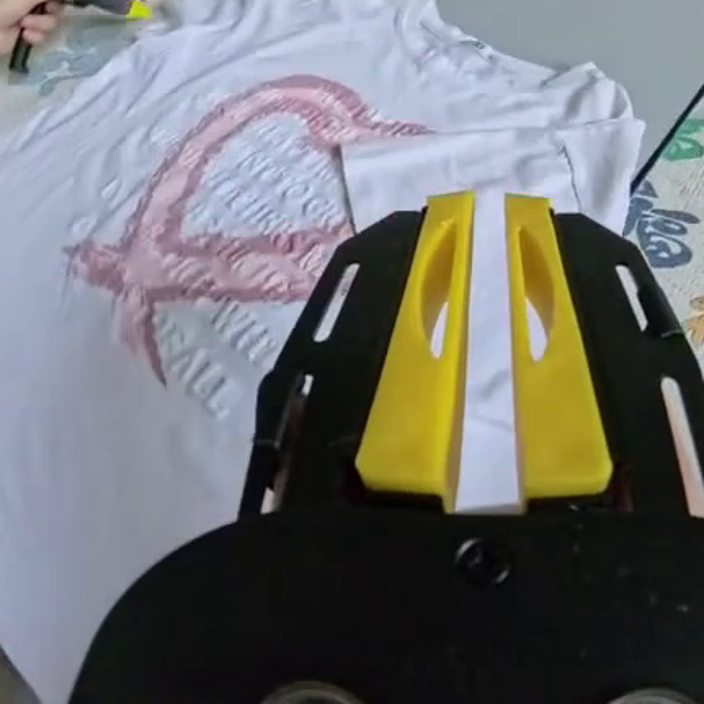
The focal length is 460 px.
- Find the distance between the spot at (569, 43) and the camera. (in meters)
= 0.631
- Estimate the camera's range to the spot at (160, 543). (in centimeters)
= 40.1
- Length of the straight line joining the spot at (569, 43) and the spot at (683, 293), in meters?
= 0.533
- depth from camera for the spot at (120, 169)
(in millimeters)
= 578
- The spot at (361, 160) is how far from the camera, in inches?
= 20.6
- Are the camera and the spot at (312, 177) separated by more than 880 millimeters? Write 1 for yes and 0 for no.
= 0
